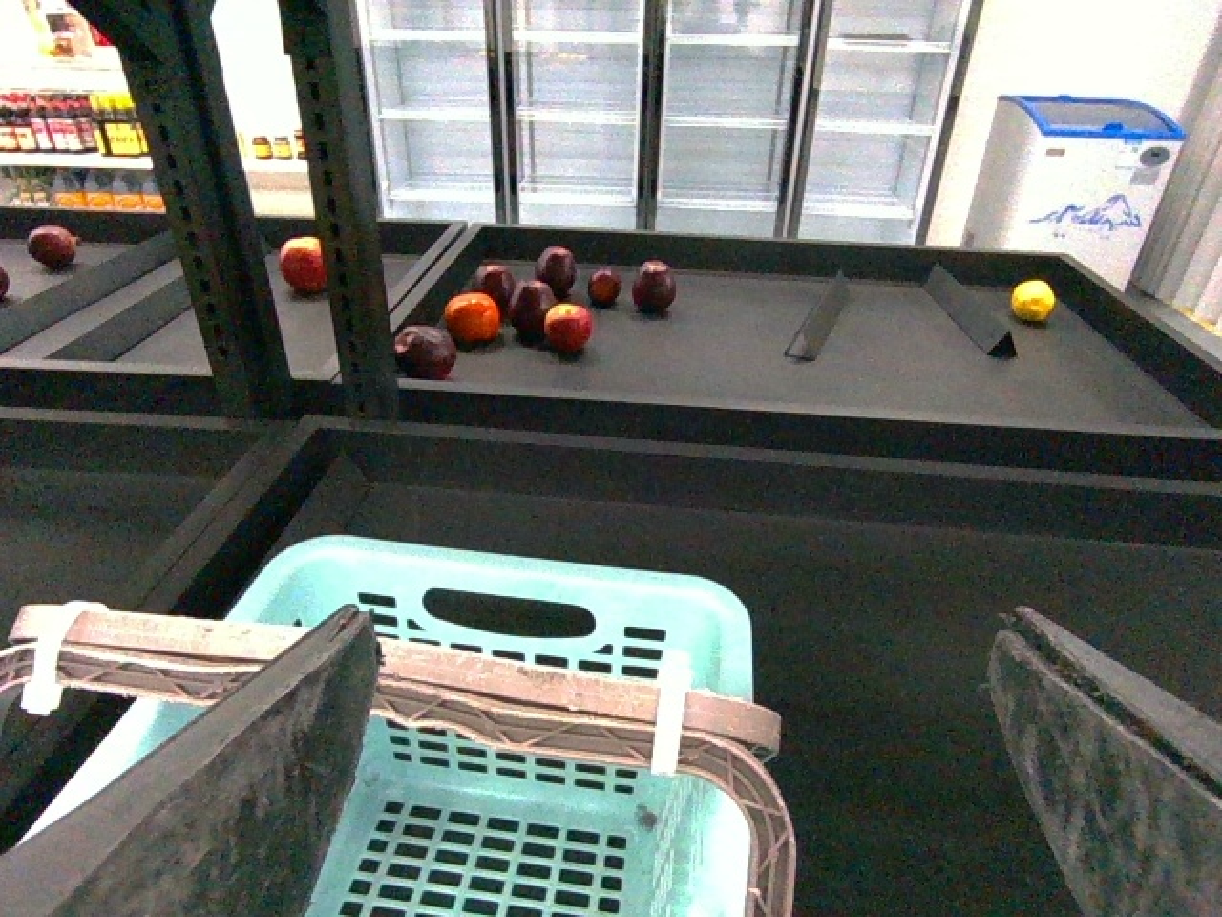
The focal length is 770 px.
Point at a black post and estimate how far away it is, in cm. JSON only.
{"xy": [319, 37], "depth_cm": 63.0}
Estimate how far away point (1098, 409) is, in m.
1.03
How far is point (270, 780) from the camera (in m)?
0.07
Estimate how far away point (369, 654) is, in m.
0.10
